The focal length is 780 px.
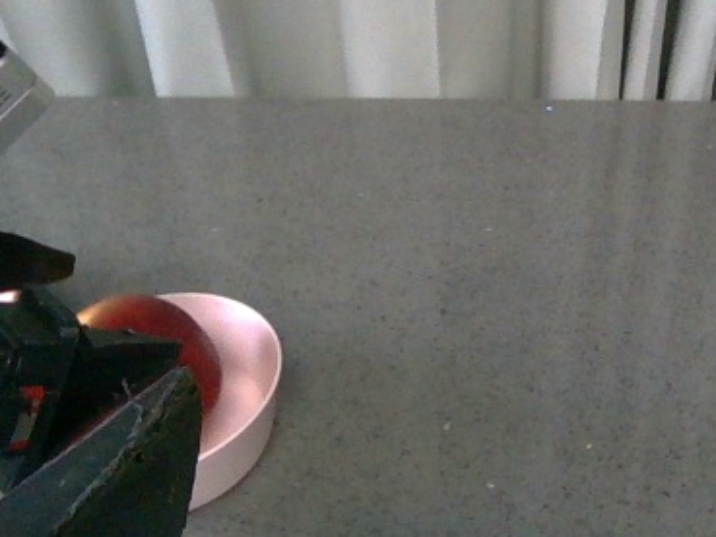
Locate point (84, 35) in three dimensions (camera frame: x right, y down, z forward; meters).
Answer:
(-0.255, -0.220, 0.749)

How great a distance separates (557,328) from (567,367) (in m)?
0.03

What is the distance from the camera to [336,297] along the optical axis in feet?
1.59

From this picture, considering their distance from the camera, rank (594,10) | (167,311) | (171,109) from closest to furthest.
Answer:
(167,311)
(594,10)
(171,109)

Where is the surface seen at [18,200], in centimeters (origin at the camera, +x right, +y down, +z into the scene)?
(-25.4, -5.2, 61.5)

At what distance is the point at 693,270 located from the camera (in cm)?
47.5

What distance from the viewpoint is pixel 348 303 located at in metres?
0.48

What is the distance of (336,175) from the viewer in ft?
2.00

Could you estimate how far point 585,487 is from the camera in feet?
1.16

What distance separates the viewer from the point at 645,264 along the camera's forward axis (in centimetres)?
48.2

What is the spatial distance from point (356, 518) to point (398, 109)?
17.29 inches

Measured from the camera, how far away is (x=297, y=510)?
1.184 ft

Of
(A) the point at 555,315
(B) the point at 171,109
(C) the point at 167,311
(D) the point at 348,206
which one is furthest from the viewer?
(B) the point at 171,109

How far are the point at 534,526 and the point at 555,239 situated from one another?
224mm

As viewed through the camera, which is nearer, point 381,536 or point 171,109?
point 381,536

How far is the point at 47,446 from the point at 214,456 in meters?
0.07

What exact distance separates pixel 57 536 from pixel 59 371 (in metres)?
0.25

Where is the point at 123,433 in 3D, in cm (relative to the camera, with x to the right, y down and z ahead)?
(-2.5, 1.8, 8.9)

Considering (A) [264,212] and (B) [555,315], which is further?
(A) [264,212]

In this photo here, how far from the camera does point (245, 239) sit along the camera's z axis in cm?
54.4

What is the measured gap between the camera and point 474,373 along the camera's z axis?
0.42 metres

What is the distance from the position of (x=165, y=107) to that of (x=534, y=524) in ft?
1.81

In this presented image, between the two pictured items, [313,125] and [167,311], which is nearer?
[167,311]
